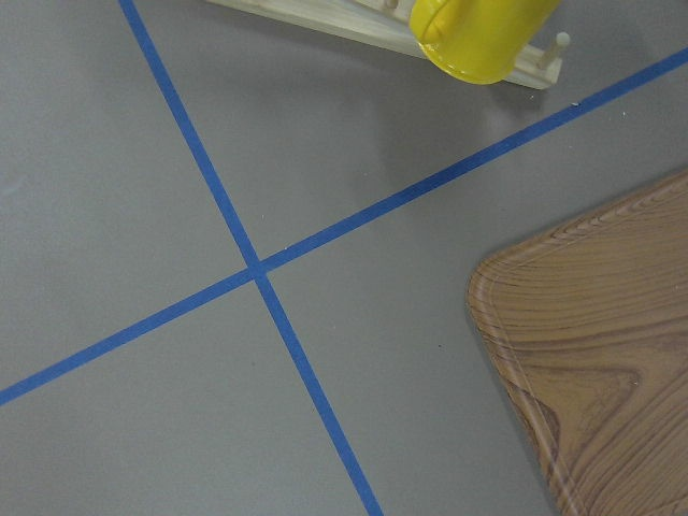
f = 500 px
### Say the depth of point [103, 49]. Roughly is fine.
It's 15 in away.

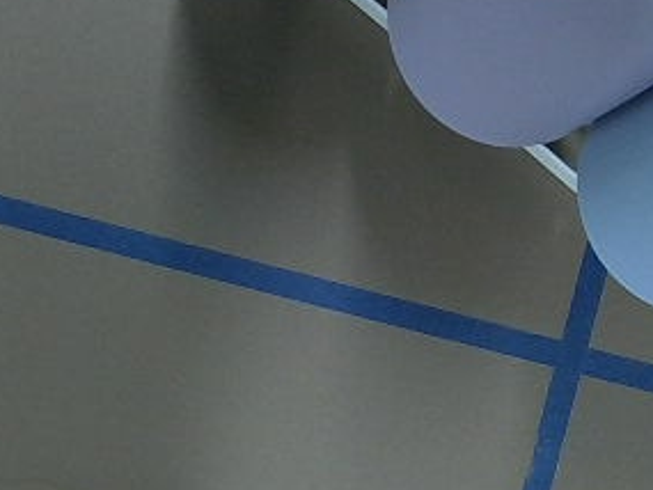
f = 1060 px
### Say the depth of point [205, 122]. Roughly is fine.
It's 15 in away.

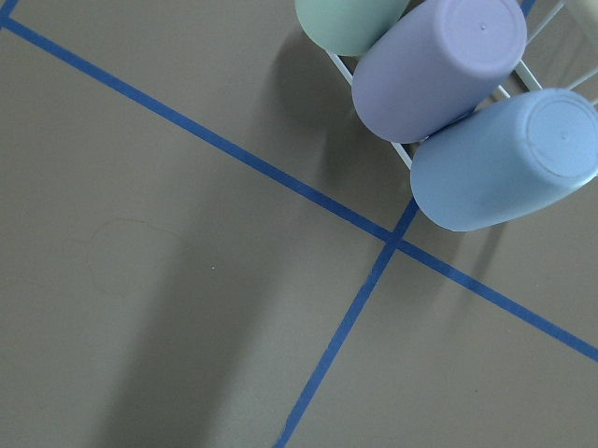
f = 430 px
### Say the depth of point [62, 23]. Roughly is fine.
It's 15 in away.

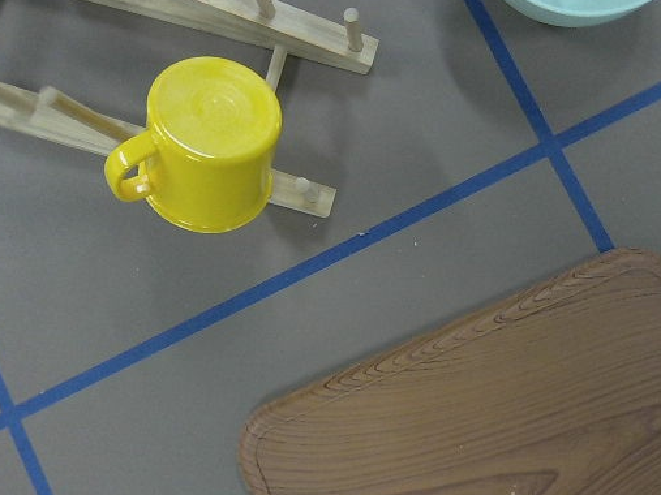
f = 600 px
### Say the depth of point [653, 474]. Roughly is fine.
It's 14 in away.

